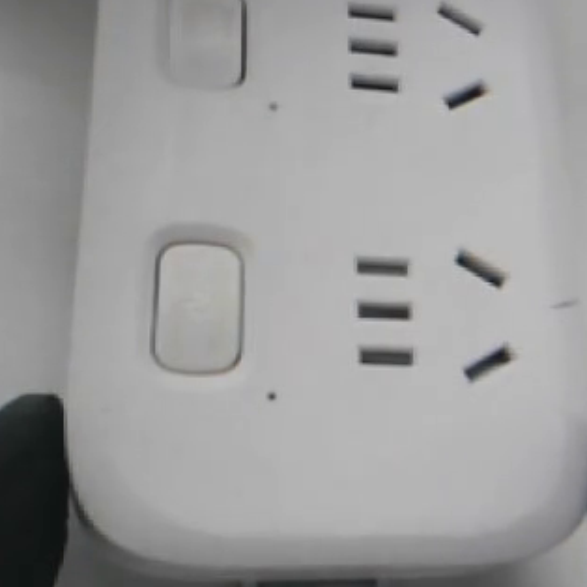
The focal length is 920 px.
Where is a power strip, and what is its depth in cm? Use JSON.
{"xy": [333, 466], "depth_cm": 10.4}
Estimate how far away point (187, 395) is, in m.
0.105
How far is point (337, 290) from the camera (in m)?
0.111
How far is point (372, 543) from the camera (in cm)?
10.2
